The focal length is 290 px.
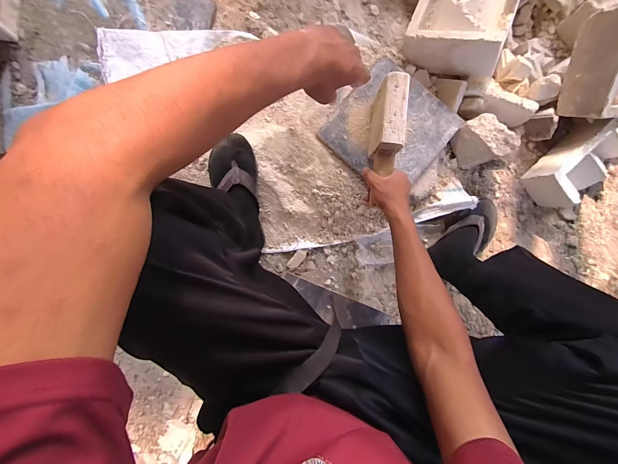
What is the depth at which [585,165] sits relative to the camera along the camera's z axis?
0.662m

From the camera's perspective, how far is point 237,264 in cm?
30.7

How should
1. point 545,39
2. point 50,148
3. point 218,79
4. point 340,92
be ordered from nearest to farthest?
point 50,148 < point 218,79 < point 340,92 < point 545,39

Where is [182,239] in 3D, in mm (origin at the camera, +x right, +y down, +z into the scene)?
(-104, 7, 238)

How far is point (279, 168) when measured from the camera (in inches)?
26.14

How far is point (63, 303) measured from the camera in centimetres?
14.4

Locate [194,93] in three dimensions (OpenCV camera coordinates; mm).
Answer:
(-85, -103, 214)

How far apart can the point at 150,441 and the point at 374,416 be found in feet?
2.058

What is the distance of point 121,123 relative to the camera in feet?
0.596

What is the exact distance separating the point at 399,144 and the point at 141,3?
2.233 ft

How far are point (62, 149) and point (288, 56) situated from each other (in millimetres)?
219

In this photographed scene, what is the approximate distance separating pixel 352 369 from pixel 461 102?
0.643 meters

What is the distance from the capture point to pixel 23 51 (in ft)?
2.130

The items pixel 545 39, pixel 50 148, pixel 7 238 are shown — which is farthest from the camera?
pixel 545 39

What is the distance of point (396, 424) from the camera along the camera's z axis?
368mm

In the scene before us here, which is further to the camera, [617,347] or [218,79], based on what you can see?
[617,347]

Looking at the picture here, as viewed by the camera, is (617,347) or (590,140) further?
(590,140)

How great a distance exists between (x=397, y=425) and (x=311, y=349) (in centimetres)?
14.9

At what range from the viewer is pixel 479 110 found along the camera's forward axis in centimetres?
67.9

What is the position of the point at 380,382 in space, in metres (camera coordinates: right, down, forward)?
(0.099, 0.210, 0.401)

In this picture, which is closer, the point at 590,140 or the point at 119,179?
the point at 119,179

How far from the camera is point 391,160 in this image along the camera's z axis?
0.576 m

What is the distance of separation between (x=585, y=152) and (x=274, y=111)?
70.9 centimetres
